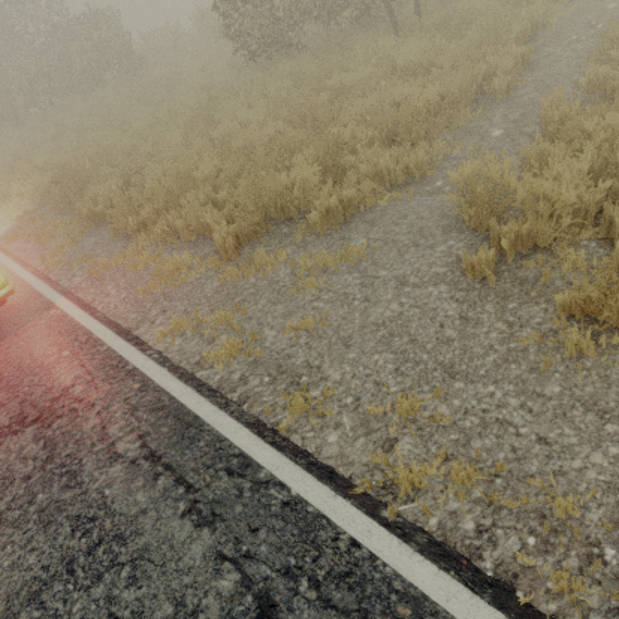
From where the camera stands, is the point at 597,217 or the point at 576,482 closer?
the point at 576,482

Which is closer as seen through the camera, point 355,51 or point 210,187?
point 210,187

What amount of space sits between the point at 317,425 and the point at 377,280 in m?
1.98

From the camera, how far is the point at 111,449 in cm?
399

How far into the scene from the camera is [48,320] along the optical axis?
6.53 meters

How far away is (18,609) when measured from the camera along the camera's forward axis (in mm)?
2894

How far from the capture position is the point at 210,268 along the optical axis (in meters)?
6.60

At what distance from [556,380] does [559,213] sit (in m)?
1.92

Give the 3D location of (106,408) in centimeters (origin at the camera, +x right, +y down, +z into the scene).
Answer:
(-202, 99, 449)

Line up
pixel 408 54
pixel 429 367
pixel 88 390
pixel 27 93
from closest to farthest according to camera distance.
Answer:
pixel 429 367
pixel 88 390
pixel 408 54
pixel 27 93

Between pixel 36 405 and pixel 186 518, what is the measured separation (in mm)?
2698

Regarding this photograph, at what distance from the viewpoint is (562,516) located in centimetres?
274

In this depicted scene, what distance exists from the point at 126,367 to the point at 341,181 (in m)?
4.56

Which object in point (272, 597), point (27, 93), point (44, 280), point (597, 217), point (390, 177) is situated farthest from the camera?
point (27, 93)

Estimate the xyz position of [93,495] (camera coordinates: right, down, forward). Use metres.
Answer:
(-1.77, 1.52, 3.59)

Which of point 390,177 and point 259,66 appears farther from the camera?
point 259,66

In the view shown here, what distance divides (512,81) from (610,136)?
3296 millimetres

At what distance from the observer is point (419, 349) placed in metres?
4.22

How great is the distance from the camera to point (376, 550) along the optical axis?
8.92ft

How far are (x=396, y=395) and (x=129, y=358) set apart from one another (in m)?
3.02

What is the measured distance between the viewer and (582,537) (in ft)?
8.69

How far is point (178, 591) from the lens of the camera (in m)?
2.75

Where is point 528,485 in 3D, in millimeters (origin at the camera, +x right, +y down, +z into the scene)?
(1351, 1106, 2983)
